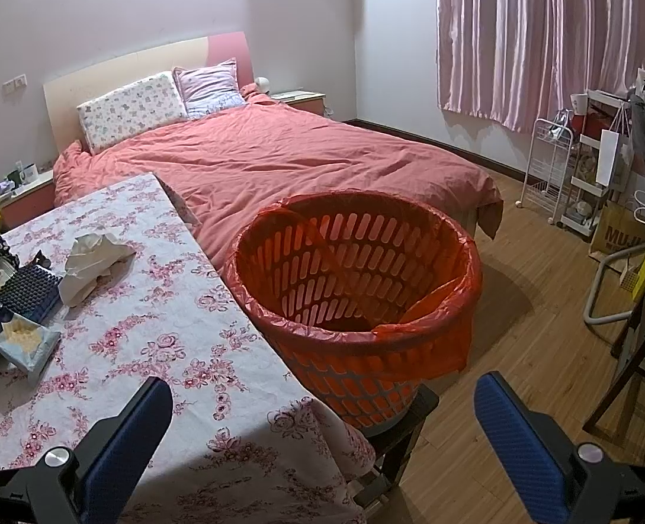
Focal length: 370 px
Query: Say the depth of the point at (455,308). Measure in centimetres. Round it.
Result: It's roughly 30 centimetres from the lens.
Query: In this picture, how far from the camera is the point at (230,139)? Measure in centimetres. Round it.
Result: Maybe 167 centimetres.
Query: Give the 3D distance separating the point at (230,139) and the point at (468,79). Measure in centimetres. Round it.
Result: It comes to 171 centimetres.
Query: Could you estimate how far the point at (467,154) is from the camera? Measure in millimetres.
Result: Maybe 2532 millimetres.
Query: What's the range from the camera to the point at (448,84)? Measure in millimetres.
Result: Roughly 2349 millimetres.
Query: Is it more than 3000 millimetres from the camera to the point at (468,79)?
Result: No.
